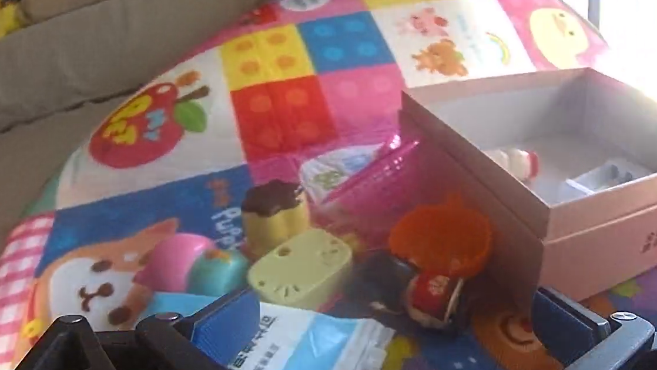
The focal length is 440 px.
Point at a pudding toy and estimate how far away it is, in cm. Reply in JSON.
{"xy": [274, 216], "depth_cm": 25.1}
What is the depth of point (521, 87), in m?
0.380
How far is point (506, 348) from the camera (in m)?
0.200
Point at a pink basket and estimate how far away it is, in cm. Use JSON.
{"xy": [380, 177], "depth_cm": 30.4}
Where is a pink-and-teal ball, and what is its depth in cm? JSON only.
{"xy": [198, 266], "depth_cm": 22.4}
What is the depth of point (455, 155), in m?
0.265
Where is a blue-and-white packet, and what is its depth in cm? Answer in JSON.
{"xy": [309, 354], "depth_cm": 16.4}
